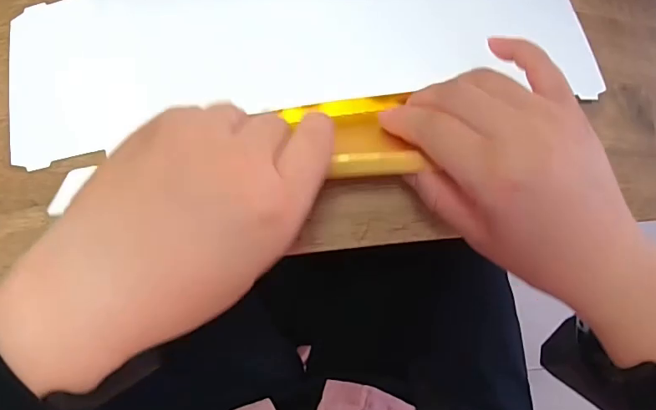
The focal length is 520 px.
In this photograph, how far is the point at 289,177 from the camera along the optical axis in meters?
0.19

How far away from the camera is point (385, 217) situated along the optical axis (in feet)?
0.89

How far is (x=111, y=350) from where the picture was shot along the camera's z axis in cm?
16.1

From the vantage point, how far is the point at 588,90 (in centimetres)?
29.0

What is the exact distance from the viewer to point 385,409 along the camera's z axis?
1.165 feet
